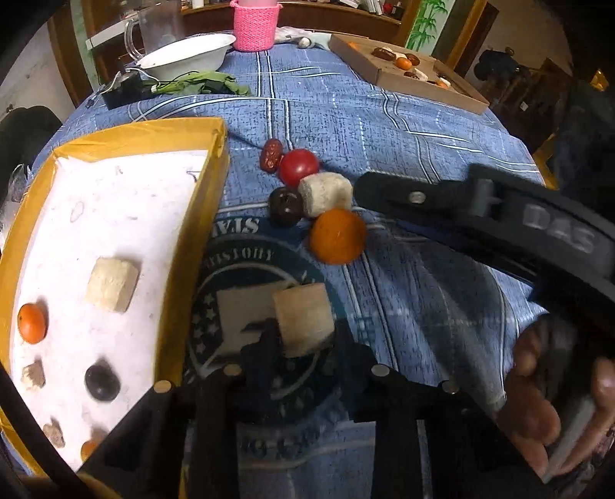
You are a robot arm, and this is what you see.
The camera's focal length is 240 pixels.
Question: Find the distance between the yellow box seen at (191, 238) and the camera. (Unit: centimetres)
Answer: 11.6 cm from the camera.

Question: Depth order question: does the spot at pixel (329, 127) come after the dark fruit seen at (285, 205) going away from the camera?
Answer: Yes.

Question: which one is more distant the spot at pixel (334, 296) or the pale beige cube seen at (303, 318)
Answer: The spot at pixel (334, 296) is farther.

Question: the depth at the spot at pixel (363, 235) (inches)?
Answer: That's 5.3 in.

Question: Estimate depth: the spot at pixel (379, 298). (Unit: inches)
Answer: Looks like 5.7 in.

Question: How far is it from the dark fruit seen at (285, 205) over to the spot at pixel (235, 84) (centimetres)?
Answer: Approximately 18.3 cm.

